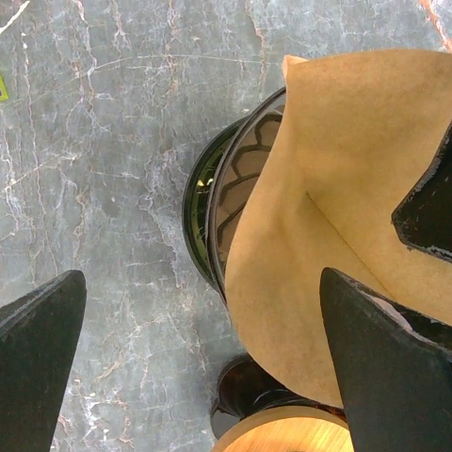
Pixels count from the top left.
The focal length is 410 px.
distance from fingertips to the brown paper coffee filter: 81 millimetres
